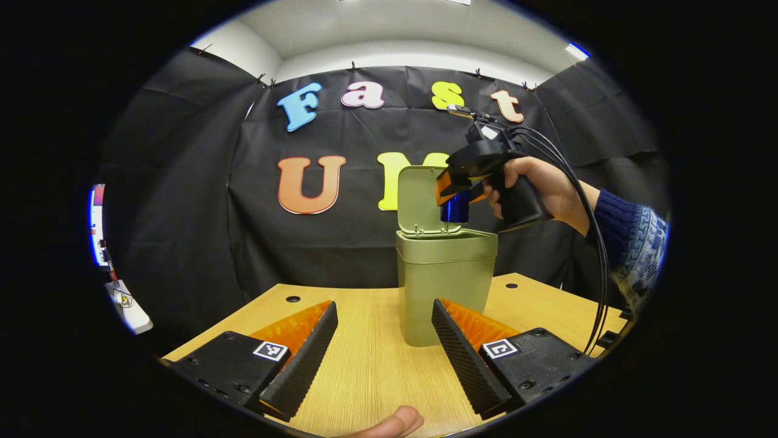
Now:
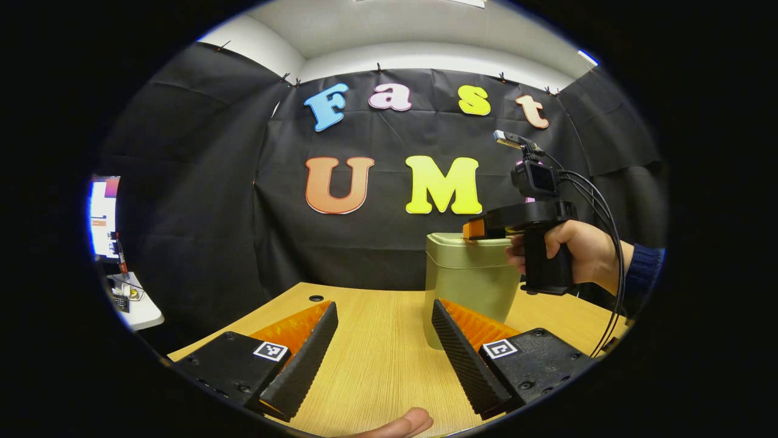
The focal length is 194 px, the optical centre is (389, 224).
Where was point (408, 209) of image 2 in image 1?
[381, 206]
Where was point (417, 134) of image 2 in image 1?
[390, 131]
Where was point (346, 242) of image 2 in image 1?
[321, 243]
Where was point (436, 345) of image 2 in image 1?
[419, 343]
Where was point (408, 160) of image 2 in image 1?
[380, 157]
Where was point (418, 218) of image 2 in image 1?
[390, 214]
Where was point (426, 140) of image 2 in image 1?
[399, 136]
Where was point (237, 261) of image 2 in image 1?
[213, 270]
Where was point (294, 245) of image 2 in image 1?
[268, 249]
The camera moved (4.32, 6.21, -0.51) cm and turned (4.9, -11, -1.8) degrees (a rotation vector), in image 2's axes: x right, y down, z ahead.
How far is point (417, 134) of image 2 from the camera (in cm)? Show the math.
Same point in image 1: (390, 131)
Lens distortion: too large to triangulate
Depth ≈ 80.8 cm
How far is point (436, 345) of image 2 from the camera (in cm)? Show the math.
Same point in image 1: (419, 343)
Lens distortion: too large to triangulate
Depth ≈ 32.7 cm
